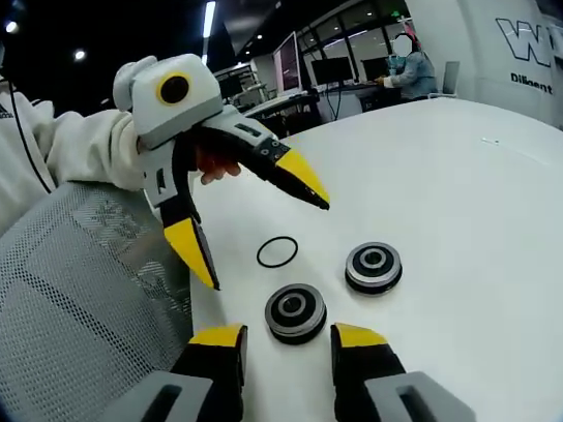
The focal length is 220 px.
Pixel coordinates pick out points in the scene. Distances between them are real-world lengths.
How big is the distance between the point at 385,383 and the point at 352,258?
4.57 inches

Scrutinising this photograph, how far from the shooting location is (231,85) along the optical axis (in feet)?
10.516

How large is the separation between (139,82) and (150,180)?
0.078m

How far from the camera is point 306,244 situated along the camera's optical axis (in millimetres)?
211

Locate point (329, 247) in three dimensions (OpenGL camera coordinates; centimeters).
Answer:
(4.5, -3.4, -19.8)

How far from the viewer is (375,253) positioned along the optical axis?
149mm

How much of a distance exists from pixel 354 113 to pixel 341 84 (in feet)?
2.450

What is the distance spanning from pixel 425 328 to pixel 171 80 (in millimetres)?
243

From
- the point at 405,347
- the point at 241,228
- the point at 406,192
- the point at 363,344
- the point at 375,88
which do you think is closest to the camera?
the point at 363,344

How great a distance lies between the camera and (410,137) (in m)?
0.383

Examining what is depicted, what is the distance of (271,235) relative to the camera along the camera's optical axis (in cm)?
24.2

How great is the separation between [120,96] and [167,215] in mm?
111

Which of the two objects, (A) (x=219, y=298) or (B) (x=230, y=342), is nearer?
(B) (x=230, y=342)

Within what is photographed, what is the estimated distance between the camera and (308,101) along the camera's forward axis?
770 mm

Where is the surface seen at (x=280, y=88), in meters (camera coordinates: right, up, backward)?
(-0.002, 0.542, -0.860)

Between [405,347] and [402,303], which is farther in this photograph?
[402,303]

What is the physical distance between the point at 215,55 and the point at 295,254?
5.162 m

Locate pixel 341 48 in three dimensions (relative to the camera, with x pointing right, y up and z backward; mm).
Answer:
(1127, 3149, -3235)

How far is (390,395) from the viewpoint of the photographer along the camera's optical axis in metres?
0.036

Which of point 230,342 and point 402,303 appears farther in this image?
point 402,303

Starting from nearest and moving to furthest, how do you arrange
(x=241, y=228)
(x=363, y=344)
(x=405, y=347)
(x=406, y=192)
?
(x=363, y=344) → (x=405, y=347) → (x=406, y=192) → (x=241, y=228)

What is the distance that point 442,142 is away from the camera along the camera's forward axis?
0.326m

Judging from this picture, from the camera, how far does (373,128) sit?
1.596 feet
